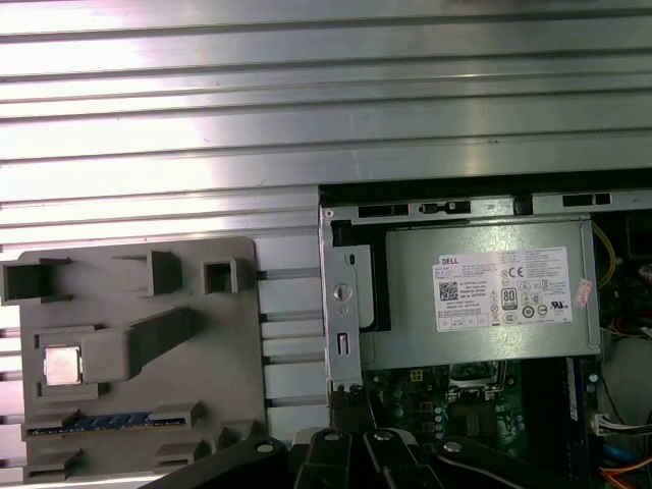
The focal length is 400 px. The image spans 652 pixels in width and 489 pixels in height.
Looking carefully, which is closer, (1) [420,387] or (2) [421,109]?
(1) [420,387]

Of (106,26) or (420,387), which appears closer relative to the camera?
(420,387)

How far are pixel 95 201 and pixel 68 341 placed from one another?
5.16 inches

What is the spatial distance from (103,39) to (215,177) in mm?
174

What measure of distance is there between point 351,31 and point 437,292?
29.2cm

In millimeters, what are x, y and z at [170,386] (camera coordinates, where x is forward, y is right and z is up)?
(368, -143, -126)

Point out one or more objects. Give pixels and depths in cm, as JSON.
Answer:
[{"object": "cpu", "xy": [62, 364], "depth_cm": 35.4}]

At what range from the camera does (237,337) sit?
1.222 feet

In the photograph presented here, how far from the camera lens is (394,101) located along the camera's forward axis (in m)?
0.389

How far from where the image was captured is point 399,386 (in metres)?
0.358

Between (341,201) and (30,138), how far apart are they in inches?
13.60

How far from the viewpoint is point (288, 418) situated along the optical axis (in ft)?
1.227

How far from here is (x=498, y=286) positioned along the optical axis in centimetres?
22.4

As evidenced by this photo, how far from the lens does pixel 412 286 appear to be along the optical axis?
0.223m

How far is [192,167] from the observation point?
382mm

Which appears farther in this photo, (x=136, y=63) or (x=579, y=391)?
(x=136, y=63)

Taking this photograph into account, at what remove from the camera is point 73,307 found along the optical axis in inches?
14.53

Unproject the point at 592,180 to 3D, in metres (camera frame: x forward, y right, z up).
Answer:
(0.223, 0.149, 0.038)
